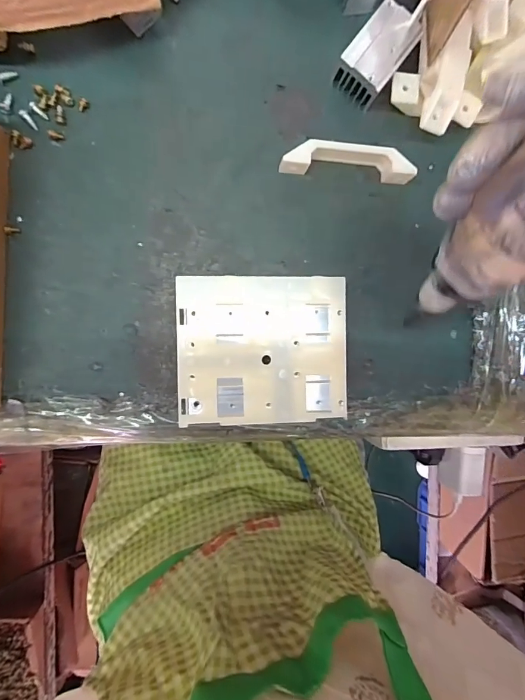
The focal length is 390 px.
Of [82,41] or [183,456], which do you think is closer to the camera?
[82,41]

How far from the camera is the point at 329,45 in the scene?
319mm

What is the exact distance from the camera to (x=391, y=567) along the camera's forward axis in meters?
0.32

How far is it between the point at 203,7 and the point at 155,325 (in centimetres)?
25.5

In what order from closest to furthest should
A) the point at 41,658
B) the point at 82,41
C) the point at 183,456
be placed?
1. the point at 82,41
2. the point at 183,456
3. the point at 41,658

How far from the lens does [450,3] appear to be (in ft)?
0.89

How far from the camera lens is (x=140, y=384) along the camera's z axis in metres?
0.31

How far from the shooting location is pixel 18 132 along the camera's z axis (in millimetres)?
289

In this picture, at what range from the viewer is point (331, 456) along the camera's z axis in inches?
19.00

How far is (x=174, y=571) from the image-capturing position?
338 mm

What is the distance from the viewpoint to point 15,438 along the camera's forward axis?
0.30 metres

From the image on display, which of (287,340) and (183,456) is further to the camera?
(183,456)

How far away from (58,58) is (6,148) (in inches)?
3.18

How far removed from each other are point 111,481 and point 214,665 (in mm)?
266

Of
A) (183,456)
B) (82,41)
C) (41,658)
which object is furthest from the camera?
(41,658)

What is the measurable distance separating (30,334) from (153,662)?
0.25 metres

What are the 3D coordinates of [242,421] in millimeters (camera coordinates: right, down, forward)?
(-15, 54, 294)

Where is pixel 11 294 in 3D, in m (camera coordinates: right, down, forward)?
(-0.195, -0.043, 0.300)

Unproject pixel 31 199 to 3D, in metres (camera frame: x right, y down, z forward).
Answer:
(-0.179, -0.117, 0.301)

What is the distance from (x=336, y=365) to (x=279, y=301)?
66 millimetres

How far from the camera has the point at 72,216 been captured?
0.30m

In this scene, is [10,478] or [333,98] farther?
[10,478]

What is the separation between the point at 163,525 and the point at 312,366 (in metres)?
0.26
